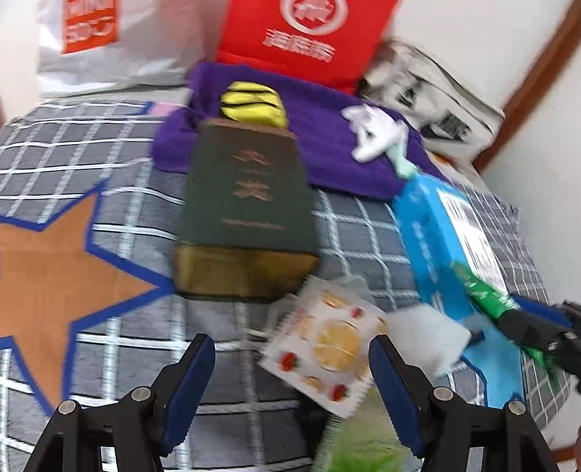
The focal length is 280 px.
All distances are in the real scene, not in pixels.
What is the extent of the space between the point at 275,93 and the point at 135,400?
345 millimetres

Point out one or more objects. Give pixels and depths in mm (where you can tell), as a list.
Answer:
- purple towel [332, 136]: 350 mm
- yellow pouch [254, 105]: 272 mm
- blue box [444, 244]: 213 mm
- red bag [310, 15]
- white fruit-print packet [328, 342]: 142 mm
- white plastic bag [113, 29]

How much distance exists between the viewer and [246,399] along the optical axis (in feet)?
0.452

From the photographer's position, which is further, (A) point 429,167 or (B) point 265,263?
(A) point 429,167

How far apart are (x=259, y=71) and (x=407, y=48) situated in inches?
9.90

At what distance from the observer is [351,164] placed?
32.0cm

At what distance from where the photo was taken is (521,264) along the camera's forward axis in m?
0.369

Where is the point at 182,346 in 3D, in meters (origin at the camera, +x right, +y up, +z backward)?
(-0.065, -0.064, -0.146)

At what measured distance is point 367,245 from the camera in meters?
0.251

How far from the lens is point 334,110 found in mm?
396

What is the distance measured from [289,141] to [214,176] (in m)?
0.076

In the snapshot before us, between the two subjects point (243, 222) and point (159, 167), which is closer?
point (243, 222)

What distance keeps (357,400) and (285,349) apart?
5.0 centimetres

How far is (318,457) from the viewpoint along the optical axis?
11.8 cm

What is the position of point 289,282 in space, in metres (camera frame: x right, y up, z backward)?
(0.000, -0.028, -0.164)

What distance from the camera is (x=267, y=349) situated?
0.480ft

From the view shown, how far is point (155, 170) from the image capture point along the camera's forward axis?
21.5 centimetres

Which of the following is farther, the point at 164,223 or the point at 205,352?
the point at 164,223
